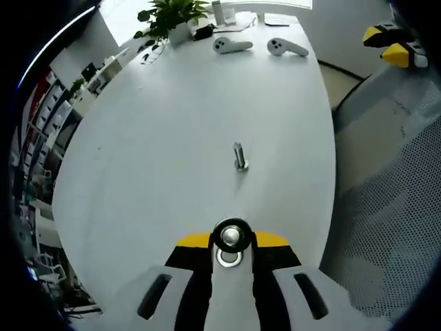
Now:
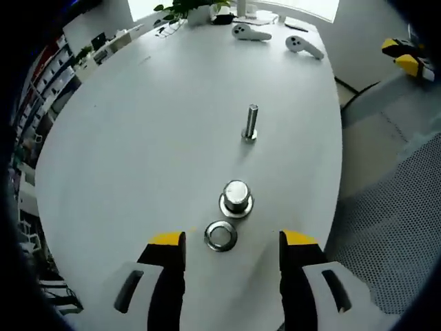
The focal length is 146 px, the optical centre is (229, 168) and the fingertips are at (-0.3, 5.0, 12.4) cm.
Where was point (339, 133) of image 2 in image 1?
[331, 138]
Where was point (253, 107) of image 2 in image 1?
[237, 147]
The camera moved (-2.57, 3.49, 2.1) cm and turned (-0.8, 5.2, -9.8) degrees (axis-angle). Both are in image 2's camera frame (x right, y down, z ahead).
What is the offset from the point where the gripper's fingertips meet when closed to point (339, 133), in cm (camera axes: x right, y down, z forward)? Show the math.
Match in image 1: (331, 138)
Lens distortion: too large to triangulate
Depth ~ 20.0 cm
Right of the camera ~ 19.4 cm
Down from the camera ~ -6.1 cm
From the fingertips = (right, down, depth) - fingertips = (19.4, -6.1, 20.0) - (-0.3, 5.0, 12.4) = (19.7, -11.1, 7.6) cm
Between the fingers? no
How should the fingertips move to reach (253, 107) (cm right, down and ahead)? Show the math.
Match in image 1: (237, 147)
Lens distortion: too large to triangulate
Depth ~ 13.8 cm
Right of the camera ~ 2.5 cm
Down from the camera ~ -6.1 cm
From the fingertips = (right, down, depth) - fingertips = (2.5, -6.1, 13.8) - (-0.3, 5.0, 12.4) = (2.8, -11.1, 1.4) cm
Between the fingers? no
